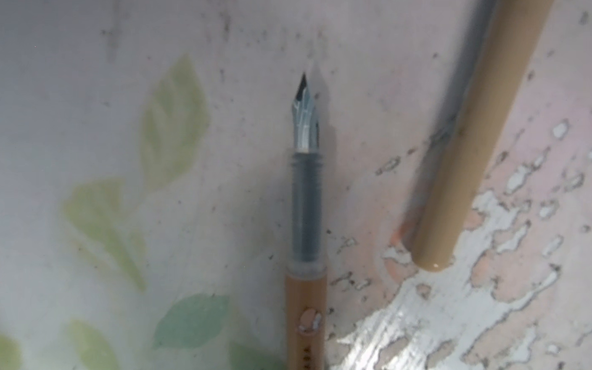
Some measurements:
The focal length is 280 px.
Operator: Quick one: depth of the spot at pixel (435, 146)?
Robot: Around 7.8 centimetres.
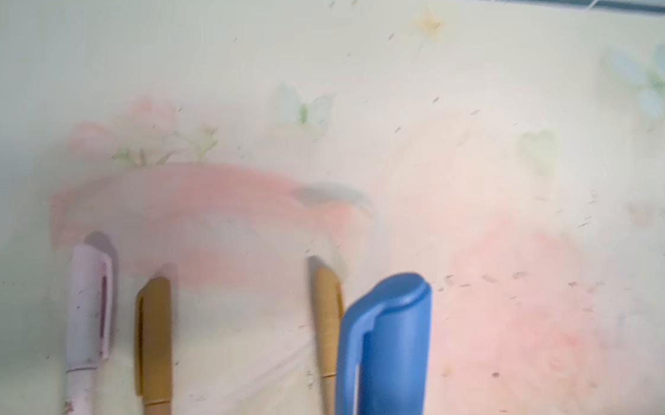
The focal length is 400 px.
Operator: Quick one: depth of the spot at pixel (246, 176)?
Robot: Around 26.3 centimetres.
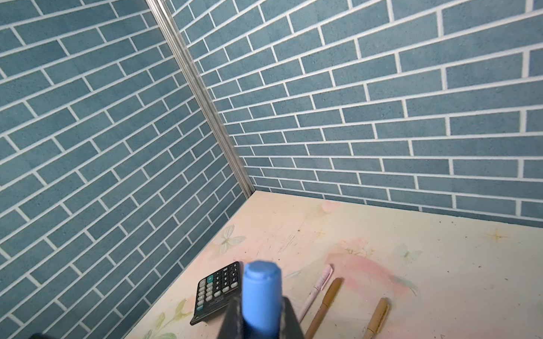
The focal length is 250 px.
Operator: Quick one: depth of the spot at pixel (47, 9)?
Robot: Around 52.1 centimetres.
